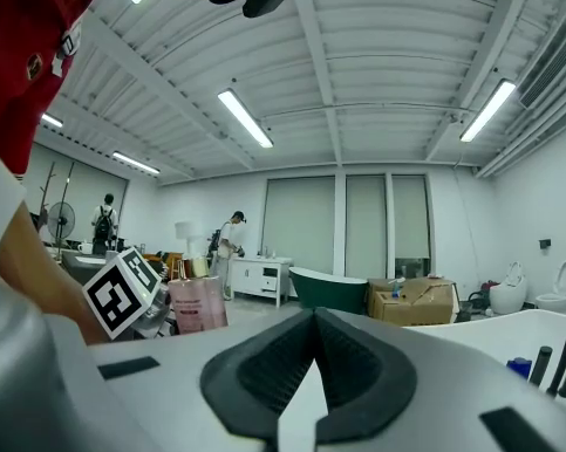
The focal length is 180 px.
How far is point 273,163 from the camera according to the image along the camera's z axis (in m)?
3.867

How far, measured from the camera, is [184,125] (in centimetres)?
285.6

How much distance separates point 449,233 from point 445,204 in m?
0.590

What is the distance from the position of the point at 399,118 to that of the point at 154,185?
6.838 metres

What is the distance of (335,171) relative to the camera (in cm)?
352.1

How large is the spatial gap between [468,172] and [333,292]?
373.0 centimetres

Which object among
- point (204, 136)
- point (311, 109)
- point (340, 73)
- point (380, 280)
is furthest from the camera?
point (204, 136)

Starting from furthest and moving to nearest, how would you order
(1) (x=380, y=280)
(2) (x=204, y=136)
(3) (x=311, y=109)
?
(2) (x=204, y=136)
(1) (x=380, y=280)
(3) (x=311, y=109)

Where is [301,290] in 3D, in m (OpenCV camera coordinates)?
(0.288, 1.071, 2.806)

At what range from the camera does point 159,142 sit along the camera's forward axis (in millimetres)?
3387

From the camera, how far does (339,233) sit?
326.1 cm

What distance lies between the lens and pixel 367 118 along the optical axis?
224.2cm

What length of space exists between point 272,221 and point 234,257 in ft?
3.615

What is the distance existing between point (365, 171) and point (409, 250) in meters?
1.837

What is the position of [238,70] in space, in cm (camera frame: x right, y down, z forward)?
(-61.3, -186.5, 174.4)

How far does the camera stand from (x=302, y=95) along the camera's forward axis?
2045 mm

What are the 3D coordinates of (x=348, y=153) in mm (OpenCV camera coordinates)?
(1294, -1470, 3246)

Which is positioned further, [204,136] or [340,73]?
[204,136]

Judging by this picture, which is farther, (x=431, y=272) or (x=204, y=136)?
(x=204, y=136)

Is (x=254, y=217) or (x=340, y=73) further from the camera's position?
(x=254, y=217)

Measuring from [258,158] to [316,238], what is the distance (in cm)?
222.5

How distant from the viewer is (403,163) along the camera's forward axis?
9.834 ft

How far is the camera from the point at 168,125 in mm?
2839
